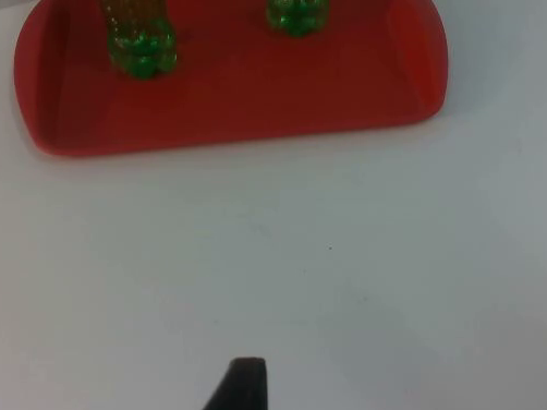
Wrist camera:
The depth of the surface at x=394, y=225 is 0.501 metres.
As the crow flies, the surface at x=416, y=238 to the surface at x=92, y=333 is 0.239 metres.
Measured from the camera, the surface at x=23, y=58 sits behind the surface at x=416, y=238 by 0.094 metres.
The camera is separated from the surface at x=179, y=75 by 0.616 metres.
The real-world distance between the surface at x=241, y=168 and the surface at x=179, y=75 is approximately 0.130 metres.
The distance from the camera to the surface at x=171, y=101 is 0.592 metres.
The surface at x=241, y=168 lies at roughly 0.543 metres from the camera.
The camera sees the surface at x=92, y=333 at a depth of 0.446 metres.
